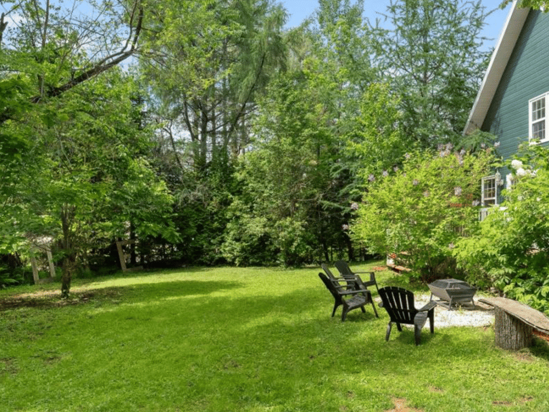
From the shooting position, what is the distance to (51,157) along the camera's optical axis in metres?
11.8

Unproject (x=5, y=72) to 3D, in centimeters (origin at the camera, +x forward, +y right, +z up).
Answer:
(878, -529, 262)

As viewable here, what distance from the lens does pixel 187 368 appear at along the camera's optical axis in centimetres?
550

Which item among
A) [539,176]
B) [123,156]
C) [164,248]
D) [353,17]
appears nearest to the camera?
[539,176]

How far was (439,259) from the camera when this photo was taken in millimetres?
10205

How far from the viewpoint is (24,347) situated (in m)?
6.98

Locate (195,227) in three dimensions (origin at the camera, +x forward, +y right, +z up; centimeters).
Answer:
(2016, -364, -97)

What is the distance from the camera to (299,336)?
22.2ft

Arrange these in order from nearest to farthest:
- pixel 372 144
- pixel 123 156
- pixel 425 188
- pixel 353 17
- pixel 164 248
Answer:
pixel 425 188
pixel 123 156
pixel 372 144
pixel 164 248
pixel 353 17

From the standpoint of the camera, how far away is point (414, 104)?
1766 centimetres

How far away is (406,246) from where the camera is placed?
394 inches

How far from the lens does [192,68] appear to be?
11.9 metres

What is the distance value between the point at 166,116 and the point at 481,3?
1580 centimetres

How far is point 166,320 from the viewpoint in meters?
8.59

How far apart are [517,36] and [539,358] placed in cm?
1119

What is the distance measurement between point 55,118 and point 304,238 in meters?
11.1

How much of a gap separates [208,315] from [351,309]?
3001 millimetres

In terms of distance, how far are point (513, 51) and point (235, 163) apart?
12568 millimetres

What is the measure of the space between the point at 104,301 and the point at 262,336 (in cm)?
599

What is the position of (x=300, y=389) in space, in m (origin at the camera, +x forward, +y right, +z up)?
(4.62, 0.28, -1.95)

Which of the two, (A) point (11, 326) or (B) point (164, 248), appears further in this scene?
(B) point (164, 248)

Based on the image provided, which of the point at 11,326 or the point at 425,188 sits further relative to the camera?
the point at 425,188

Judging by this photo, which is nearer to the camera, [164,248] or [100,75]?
[100,75]
